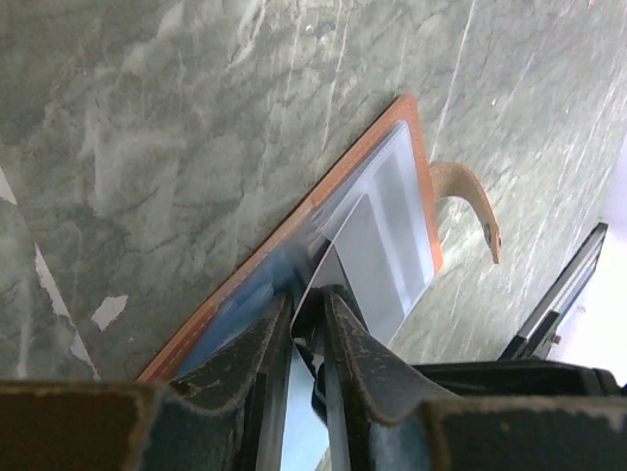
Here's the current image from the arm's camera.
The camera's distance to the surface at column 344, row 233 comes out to 16.6 centimetres.
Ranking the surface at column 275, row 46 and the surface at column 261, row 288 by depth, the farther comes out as the surface at column 261, row 288.
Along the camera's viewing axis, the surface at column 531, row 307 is 44.9 centimetres out.
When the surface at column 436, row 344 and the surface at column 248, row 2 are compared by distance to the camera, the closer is the surface at column 248, row 2.
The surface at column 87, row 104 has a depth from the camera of 9.0 centimetres.
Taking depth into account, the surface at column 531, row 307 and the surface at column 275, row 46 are 41.3 centimetres apart.
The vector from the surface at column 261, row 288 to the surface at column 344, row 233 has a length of 3.9 centimetres.
